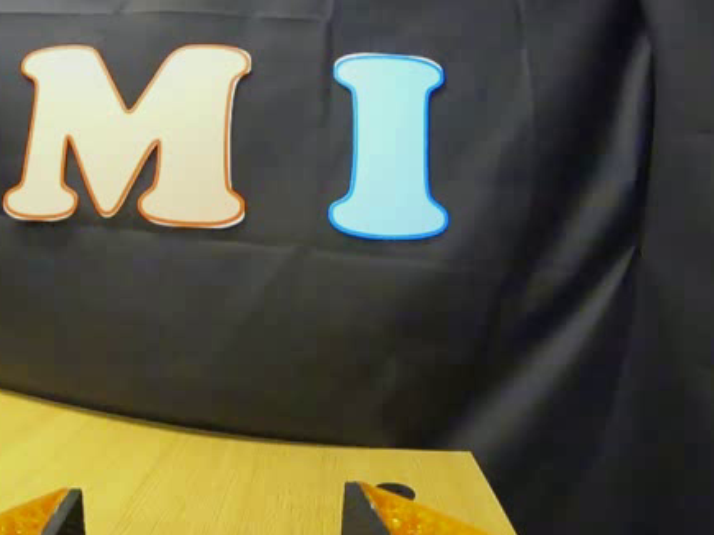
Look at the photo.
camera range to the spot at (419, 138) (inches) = 29.9
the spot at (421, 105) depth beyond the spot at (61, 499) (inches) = 25.1
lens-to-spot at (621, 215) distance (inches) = 32.1
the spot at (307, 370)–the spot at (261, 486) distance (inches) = 8.4
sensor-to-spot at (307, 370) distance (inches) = 30.0
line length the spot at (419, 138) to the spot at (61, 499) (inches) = 28.5
